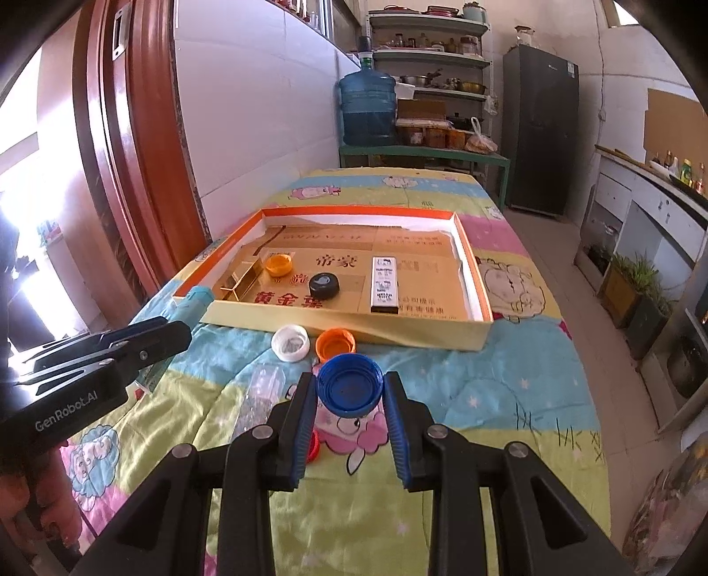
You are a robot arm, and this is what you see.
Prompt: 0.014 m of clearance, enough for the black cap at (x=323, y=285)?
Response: No

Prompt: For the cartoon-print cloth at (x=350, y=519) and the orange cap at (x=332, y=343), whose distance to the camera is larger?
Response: The orange cap

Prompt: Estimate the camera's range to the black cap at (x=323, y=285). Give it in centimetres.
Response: 26.7 cm

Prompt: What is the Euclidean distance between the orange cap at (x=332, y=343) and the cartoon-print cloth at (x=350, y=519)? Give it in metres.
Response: 0.135 m

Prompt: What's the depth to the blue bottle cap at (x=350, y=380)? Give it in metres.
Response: 0.123 m

